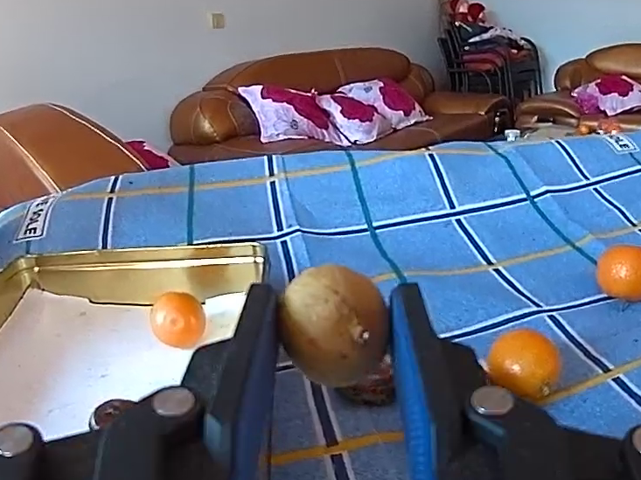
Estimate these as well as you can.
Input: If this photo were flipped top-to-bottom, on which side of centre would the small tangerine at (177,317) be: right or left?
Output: left
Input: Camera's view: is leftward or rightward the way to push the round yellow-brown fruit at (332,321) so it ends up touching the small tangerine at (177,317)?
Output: leftward
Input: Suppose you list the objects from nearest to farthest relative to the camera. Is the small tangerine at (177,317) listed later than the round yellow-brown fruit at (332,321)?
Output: yes
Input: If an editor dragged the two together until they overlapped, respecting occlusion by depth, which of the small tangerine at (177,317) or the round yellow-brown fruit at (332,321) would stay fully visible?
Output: the round yellow-brown fruit
